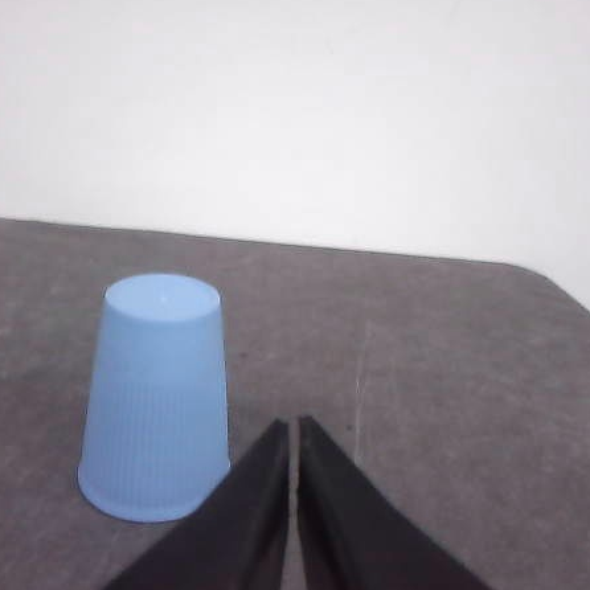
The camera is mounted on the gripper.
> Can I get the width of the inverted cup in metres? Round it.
It's about 0.07 meters across.
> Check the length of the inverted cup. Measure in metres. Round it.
Estimated 0.13 meters.
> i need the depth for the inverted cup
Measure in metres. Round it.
About 0.29 meters from the camera.
